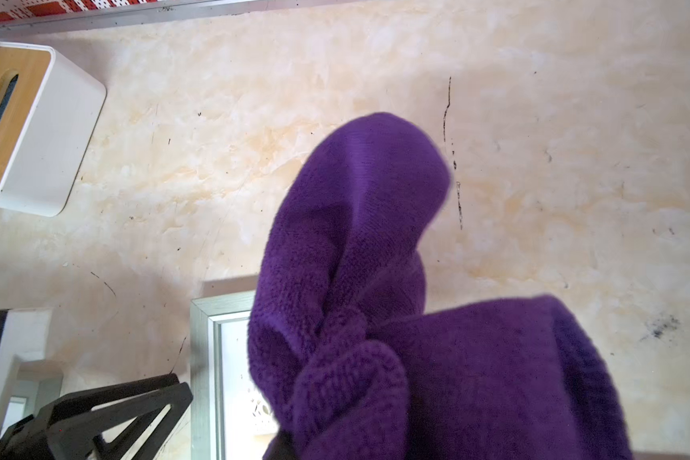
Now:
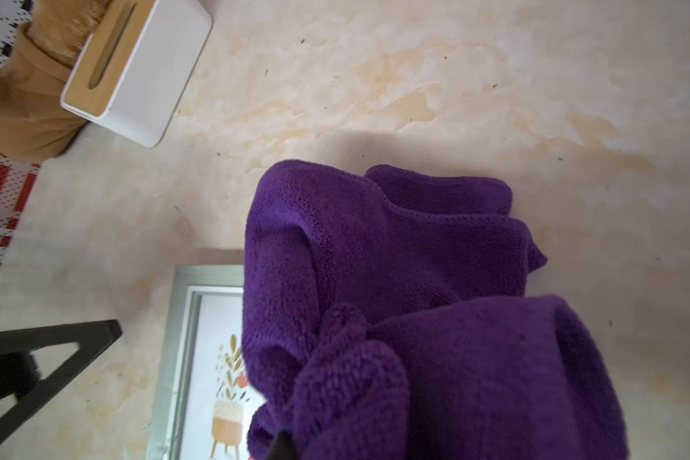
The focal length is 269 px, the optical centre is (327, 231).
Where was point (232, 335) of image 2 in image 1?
hidden
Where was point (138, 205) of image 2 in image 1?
[46, 277]
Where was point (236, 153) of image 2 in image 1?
[150, 215]
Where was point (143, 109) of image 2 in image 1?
[40, 183]
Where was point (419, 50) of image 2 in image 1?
[293, 126]
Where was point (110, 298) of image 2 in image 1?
[25, 379]
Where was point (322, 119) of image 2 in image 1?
[224, 182]
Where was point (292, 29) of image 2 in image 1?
[189, 102]
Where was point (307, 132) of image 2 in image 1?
[213, 194]
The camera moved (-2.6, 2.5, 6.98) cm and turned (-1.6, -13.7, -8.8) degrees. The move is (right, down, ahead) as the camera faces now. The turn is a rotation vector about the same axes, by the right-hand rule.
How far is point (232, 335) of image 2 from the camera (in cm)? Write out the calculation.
Match in image 1: hidden, so can't triangulate
Depth by eye ~ 22.8 cm
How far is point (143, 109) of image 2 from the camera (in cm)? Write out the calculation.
Match in image 1: (40, 183)
Lens distortion: small, but non-square pixels can throw off triangulation
Depth by eye ~ 30.9 cm
